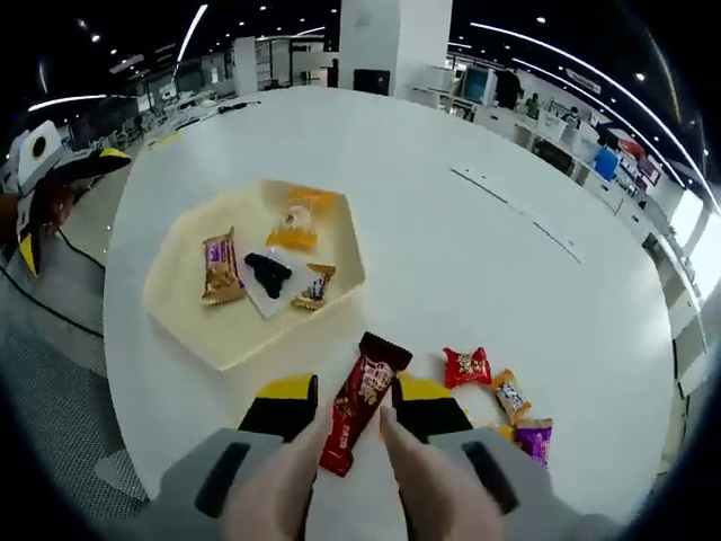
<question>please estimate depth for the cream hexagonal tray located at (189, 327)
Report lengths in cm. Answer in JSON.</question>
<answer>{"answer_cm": 16}</answer>
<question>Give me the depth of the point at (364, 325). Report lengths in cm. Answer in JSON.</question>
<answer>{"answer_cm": 18}</answer>
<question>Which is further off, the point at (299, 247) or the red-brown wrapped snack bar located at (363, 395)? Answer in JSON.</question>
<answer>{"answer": "point at (299, 247)"}</answer>
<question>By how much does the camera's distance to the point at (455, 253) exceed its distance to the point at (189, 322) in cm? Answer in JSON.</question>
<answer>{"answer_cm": 8}</answer>
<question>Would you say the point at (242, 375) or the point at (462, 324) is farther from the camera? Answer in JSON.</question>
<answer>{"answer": "point at (462, 324)"}</answer>
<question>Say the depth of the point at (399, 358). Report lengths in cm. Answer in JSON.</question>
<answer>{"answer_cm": 15}</answer>
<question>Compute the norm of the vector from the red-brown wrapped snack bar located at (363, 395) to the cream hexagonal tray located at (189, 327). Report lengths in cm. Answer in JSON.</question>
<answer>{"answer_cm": 15}</answer>
